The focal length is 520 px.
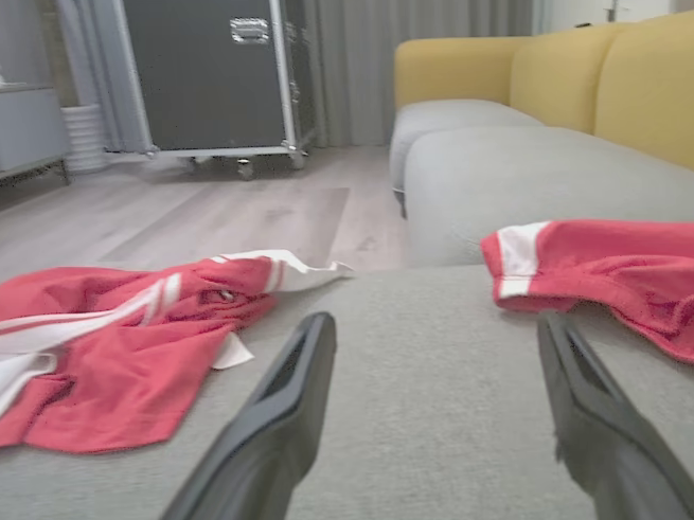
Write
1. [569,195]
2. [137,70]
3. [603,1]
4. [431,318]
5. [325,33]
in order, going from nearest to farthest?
[431,318], [569,195], [603,1], [137,70], [325,33]

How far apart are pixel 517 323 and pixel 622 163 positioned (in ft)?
2.455

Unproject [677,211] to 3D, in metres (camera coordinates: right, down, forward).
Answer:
(0.467, -0.071, 0.671)

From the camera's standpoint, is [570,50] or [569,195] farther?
[570,50]

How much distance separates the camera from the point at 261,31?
2539 millimetres

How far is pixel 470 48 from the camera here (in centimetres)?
273.8

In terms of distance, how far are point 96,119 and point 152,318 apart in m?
3.194

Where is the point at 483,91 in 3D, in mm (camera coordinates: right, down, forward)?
(740, -914, 2763)

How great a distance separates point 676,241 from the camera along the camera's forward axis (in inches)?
12.52

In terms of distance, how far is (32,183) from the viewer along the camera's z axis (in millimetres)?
3039

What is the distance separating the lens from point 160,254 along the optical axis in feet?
5.811

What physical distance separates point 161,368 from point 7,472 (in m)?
0.086

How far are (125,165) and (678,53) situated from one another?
3052 mm

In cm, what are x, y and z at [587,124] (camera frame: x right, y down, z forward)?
(80.8, -46.2, 166.0)

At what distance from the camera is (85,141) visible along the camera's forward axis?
3.145 metres

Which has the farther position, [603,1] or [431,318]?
[603,1]

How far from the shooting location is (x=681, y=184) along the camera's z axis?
2.554 feet

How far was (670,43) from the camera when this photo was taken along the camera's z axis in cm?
115.0

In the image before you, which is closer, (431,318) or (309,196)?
(431,318)

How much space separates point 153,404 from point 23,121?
2756 millimetres

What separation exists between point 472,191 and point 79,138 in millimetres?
2858

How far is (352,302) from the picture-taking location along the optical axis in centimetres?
42.3

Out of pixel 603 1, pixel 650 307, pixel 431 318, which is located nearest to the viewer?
pixel 650 307
